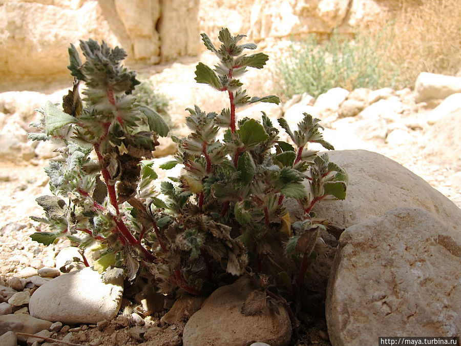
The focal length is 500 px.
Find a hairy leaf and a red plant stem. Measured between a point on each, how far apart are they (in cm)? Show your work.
Hairy leaf: at (56, 118), depth ≈ 36.3 cm
Red plant stem: at (301, 274), depth ≈ 42.1 cm
Offset in the image plane ≈ 22.6 cm
Depth offset = 42.1 - 36.3 = 5.8 cm
Total distance = √(offset in the image plane² + depth offset²) = √(22.6² + 5.8²) = 23.3 cm
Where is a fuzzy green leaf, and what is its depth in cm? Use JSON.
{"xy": [75, 63], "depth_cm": 35.9}
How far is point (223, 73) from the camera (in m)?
0.41
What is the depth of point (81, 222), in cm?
42.5
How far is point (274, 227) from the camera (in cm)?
43.2
